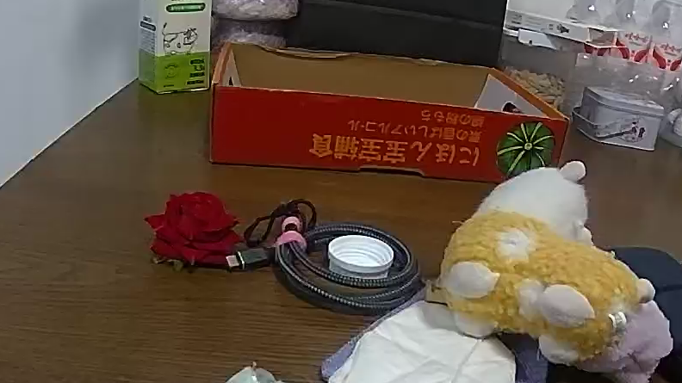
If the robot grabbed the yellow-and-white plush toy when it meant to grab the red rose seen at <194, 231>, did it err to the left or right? right
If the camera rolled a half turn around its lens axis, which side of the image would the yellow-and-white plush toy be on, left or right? left
